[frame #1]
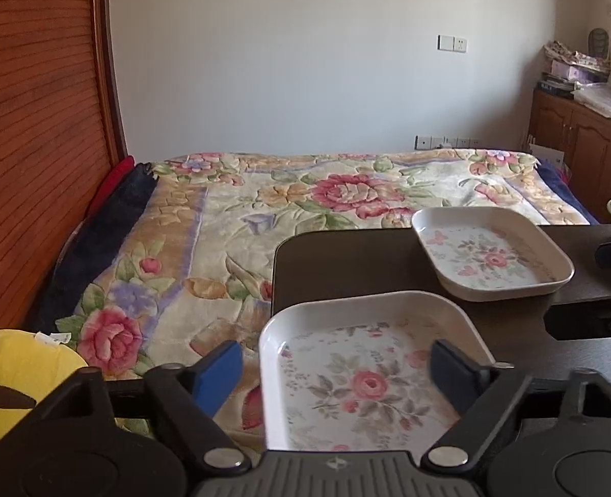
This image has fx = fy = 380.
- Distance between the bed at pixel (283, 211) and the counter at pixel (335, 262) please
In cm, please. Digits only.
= 66
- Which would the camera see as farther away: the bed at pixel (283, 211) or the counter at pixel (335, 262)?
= bed
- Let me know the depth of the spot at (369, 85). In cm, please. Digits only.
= 189
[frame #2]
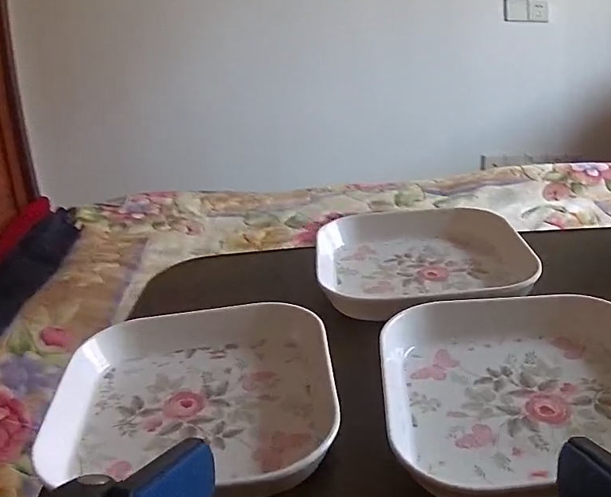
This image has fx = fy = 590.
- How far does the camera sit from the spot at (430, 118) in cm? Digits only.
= 211
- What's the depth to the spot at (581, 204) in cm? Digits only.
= 124
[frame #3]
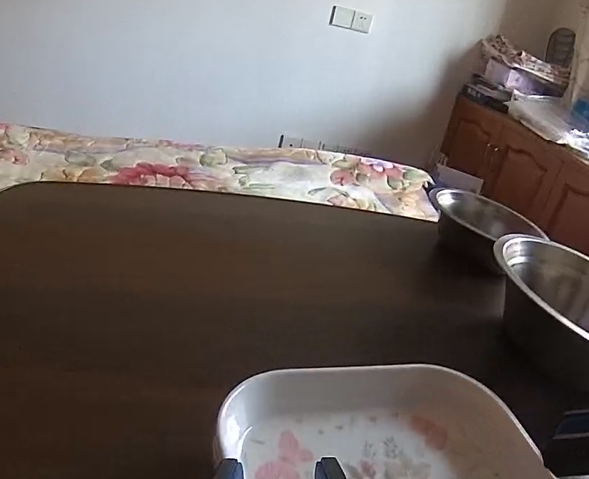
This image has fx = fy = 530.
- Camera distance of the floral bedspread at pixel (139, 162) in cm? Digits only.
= 127
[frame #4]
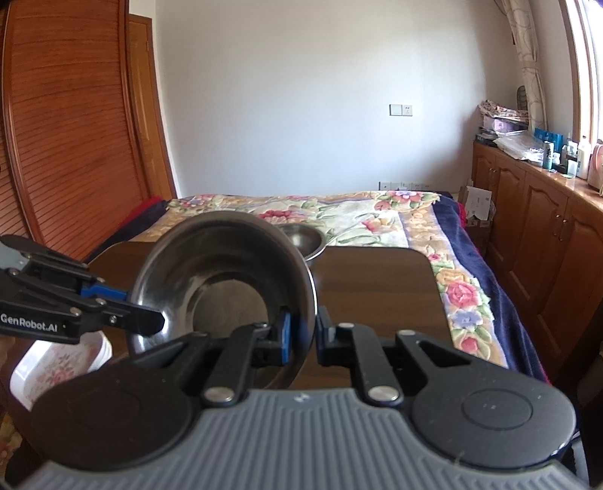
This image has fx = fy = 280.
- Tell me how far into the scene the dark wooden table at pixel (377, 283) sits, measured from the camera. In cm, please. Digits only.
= 36
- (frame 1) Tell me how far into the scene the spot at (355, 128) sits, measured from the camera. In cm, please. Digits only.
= 201
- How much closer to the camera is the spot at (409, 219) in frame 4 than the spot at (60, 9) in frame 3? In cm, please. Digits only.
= 67
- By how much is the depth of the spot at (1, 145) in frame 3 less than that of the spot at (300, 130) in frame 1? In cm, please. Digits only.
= 84
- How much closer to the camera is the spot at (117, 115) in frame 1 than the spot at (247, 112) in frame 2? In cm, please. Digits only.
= 112
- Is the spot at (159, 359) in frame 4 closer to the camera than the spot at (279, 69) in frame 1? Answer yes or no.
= yes
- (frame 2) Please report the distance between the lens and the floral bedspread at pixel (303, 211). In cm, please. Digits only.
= 136
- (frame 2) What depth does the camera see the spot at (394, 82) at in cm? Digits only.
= 207
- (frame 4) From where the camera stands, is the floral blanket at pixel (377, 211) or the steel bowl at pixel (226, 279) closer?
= steel bowl
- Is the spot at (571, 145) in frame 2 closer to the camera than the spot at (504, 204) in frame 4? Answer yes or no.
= no
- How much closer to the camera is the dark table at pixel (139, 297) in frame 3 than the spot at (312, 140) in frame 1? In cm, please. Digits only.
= 171
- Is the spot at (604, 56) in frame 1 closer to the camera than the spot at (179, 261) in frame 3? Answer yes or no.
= no
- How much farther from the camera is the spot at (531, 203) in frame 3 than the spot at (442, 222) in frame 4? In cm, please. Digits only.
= 79
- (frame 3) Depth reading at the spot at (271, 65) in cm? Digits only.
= 212
